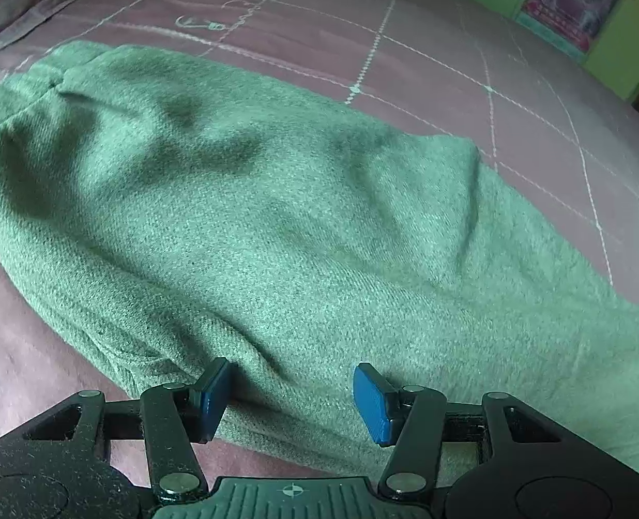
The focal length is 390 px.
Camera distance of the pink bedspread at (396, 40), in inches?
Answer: 17.5 in
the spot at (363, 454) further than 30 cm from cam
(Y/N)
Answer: N
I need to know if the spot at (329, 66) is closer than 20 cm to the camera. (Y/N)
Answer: N
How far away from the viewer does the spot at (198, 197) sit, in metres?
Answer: 0.198 m
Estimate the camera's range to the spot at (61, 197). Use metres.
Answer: 0.168 m
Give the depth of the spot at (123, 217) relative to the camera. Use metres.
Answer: 0.180 m
